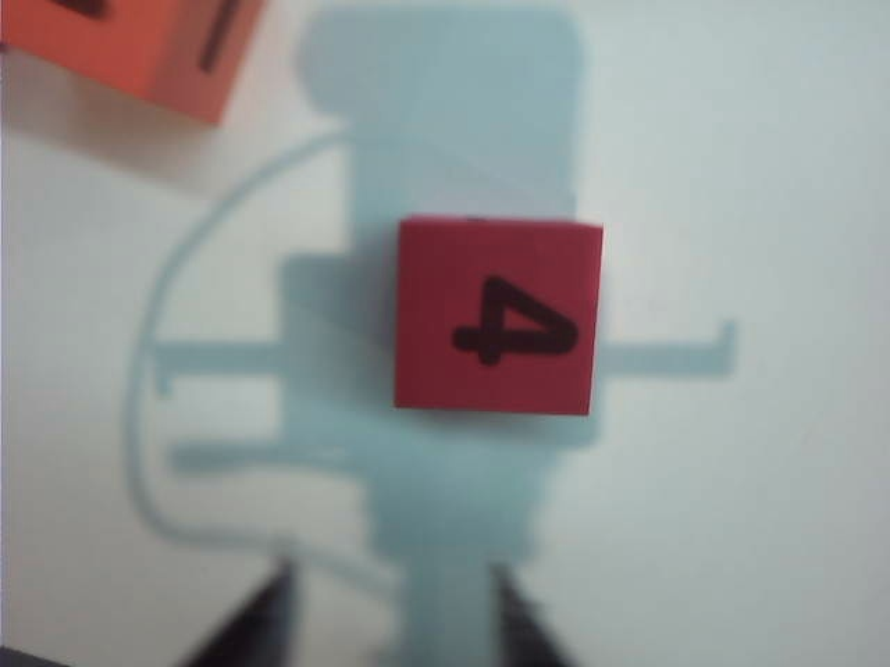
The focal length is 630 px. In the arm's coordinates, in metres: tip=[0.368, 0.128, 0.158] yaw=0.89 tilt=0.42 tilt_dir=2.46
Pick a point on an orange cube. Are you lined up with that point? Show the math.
Orange cube: pixel (171, 52)
Spot straight below the gripper: (432, 393)
Gap right in the image ≈ -0.063 m
Gap up in the image ≈ 0.096 m
Image right, in the arm's axes = (cos(yaw), sin(yaw)) = (cos(0.89), sin(0.89)) = (0.629, 0.777)
Image up, in the arm's axes = (-sin(yaw), cos(yaw)) = (-0.777, 0.629)
Move = gap right × image right + gap up × image up = -0.063 × (0.629, 0.777) + 0.096 × (-0.777, 0.629) = (-0.114, 0.011) m
Goal = tip + move = (0.368, 0.128) + (-0.114, 0.011) = (0.254, 0.139) m
Length of the move = √((-0.114)² + 0.011²) = 0.115 m
Lined up (within 0.02 m)? 0.115 ≥ 0.02, so no
